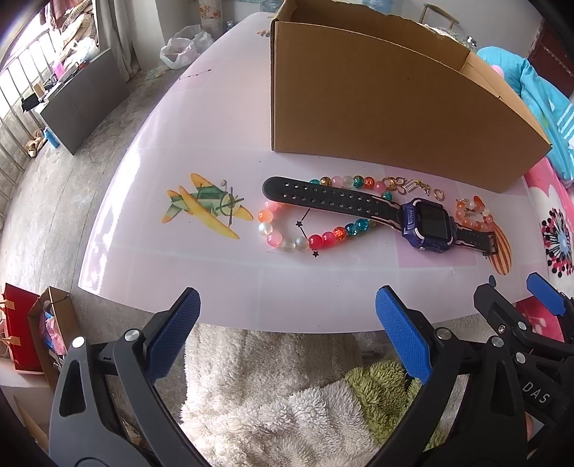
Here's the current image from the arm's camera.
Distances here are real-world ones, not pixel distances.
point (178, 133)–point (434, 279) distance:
270 millimeters
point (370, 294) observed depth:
141 millimeters
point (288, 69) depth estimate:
108 millimeters
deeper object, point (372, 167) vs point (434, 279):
Point (372, 167)
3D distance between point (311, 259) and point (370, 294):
49 millimeters
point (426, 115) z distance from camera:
129 millimeters
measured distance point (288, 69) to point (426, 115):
108 millimeters
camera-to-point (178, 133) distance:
188 millimeters
